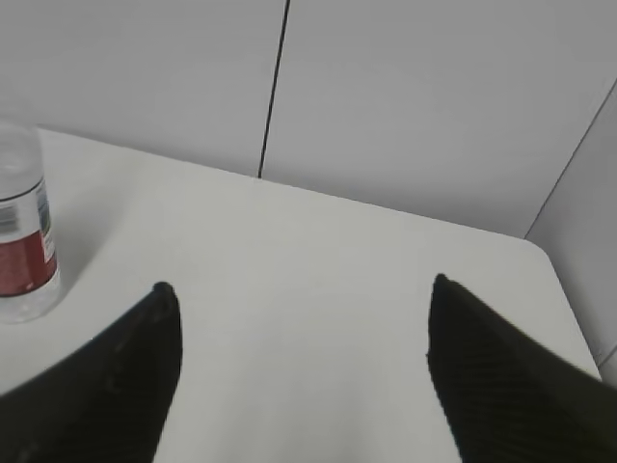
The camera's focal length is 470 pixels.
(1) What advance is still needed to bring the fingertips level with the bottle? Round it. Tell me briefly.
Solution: 21 centimeters forward.
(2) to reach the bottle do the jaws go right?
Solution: no
